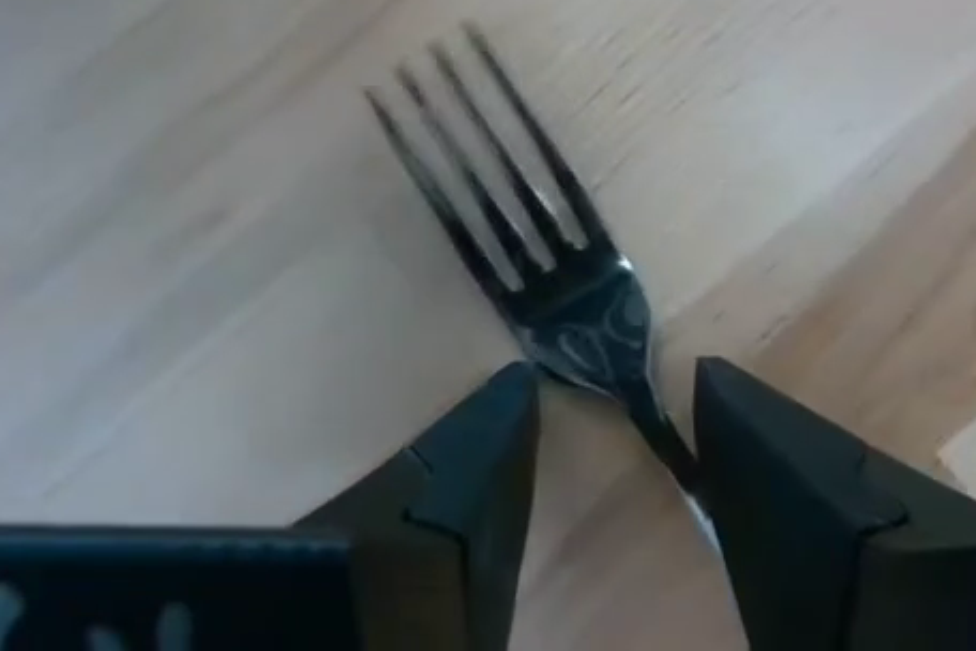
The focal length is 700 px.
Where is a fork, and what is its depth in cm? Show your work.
Pixel: (572, 309)
Edge pixels: (507, 324), (617, 251)
Span in the image = sqrt((617 - 507)^2 + (324 - 251)^2) = 132 px
Real span: about 1.9 cm
Depth = focal length * real span / span in the image = 700 * 1.9 / 132 = 10.1 cm
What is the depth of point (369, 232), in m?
0.097
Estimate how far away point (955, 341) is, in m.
0.101
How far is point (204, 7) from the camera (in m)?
0.095
